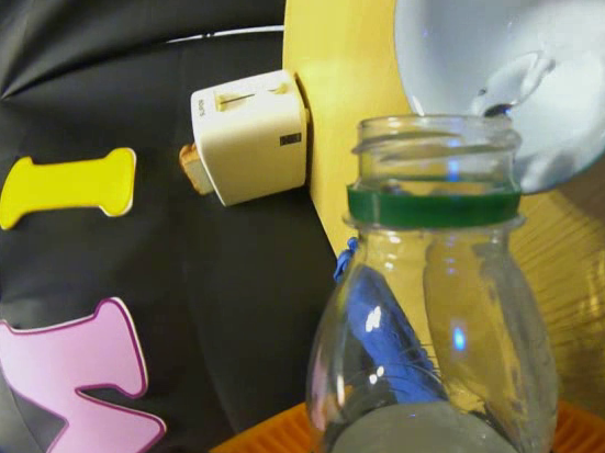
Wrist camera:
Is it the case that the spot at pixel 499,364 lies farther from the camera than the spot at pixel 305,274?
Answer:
No
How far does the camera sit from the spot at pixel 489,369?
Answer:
6.5 centimeters
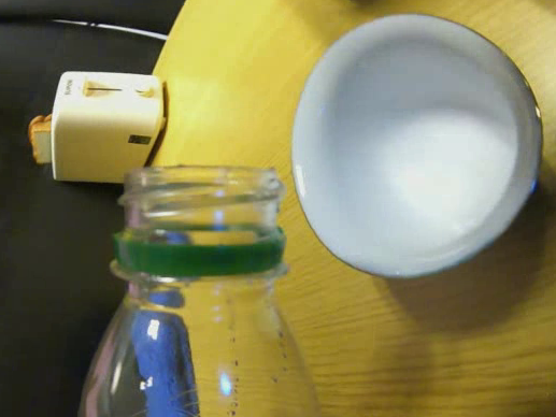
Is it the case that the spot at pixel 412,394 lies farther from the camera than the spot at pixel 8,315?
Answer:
No
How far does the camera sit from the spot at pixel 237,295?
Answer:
7.3 centimeters
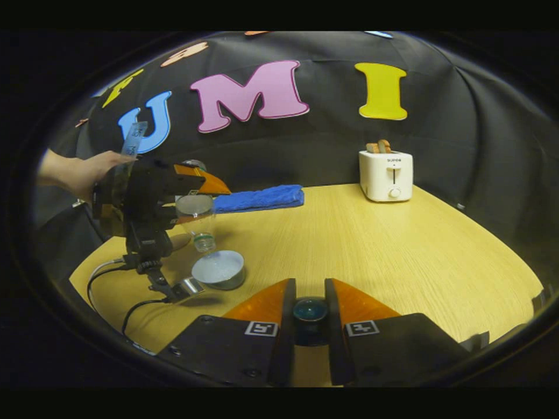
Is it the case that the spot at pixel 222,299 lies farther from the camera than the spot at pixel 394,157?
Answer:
No
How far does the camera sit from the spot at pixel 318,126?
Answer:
48.5 centimeters
